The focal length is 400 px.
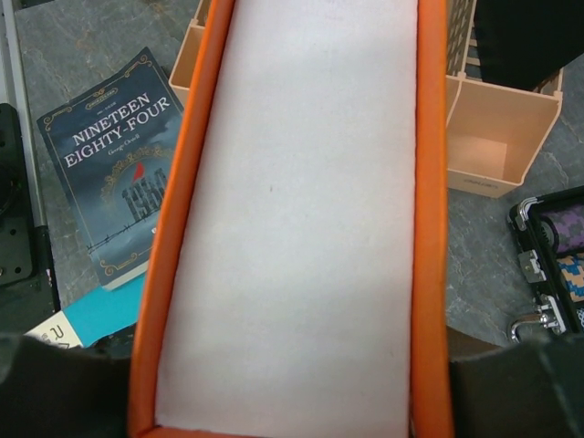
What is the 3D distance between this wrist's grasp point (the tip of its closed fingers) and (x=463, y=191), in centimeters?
30.6

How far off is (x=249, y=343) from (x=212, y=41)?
0.211 ft

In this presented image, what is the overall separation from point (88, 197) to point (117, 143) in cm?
6.1

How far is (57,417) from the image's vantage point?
7.3 centimetres

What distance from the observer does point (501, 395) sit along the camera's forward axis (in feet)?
0.25

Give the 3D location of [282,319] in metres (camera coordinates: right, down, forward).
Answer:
(-0.002, 0.018, 0.071)

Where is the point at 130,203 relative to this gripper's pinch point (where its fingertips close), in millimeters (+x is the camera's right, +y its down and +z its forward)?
(-152, -32, 225)

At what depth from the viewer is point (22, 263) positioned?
0.39 metres

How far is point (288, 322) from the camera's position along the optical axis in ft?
0.23

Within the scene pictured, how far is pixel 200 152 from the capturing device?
8.2cm

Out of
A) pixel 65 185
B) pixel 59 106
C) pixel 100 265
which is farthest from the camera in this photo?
pixel 59 106

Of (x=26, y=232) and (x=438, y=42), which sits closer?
(x=438, y=42)

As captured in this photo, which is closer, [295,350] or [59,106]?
[295,350]

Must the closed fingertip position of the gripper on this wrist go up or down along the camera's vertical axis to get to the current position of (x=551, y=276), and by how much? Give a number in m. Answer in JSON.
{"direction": "down", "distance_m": 0.032}

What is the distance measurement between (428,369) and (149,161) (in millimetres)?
368

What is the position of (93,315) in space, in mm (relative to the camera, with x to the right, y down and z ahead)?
(-45, 22, 90)

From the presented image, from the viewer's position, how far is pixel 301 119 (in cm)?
8.1

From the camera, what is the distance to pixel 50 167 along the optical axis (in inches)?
16.68

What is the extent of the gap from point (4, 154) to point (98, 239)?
0.528 feet

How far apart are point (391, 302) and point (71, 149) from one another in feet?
1.38

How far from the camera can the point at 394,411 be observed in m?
0.07

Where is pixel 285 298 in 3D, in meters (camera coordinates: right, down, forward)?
(-0.001, 0.015, 0.072)

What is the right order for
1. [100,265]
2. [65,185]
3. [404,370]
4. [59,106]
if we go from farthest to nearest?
[59,106]
[65,185]
[100,265]
[404,370]

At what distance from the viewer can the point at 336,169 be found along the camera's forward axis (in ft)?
0.26

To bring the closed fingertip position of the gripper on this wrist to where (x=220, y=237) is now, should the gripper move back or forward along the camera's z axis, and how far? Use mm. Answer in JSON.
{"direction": "back", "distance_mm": 72}

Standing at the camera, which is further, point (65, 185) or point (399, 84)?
point (65, 185)
